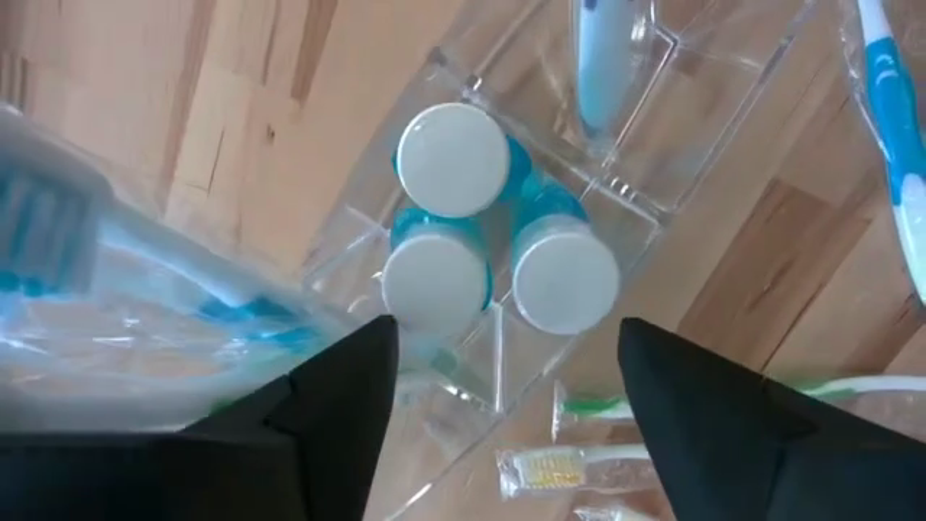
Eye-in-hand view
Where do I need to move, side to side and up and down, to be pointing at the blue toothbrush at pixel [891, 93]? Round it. right 14 centimeters, up 6 centimeters
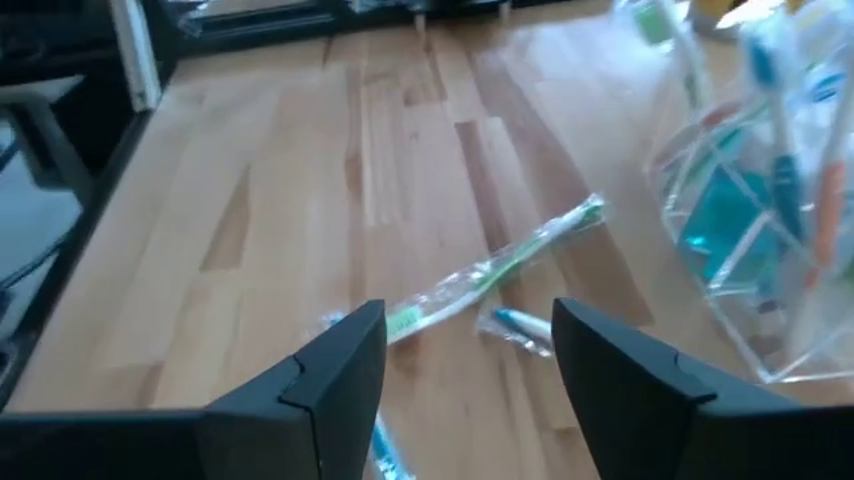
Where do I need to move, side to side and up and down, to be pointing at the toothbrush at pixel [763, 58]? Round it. right 11 centimeters, up 6 centimeters
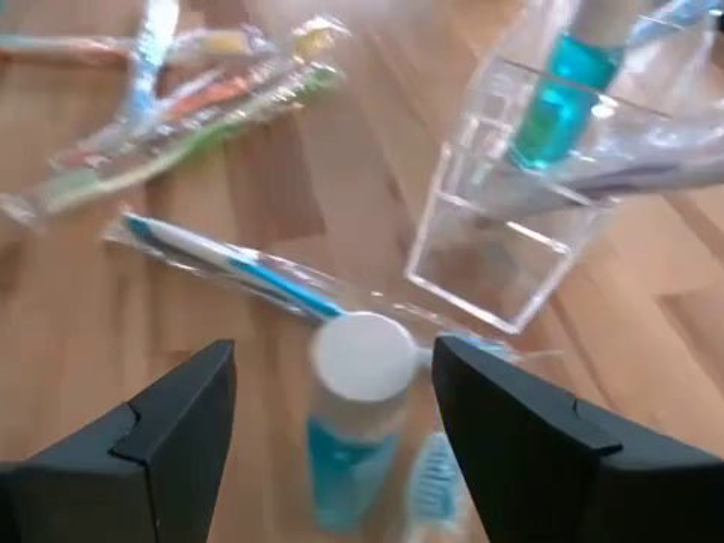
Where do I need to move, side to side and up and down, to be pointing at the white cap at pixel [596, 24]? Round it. right 11 centimeters, up 8 centimeters
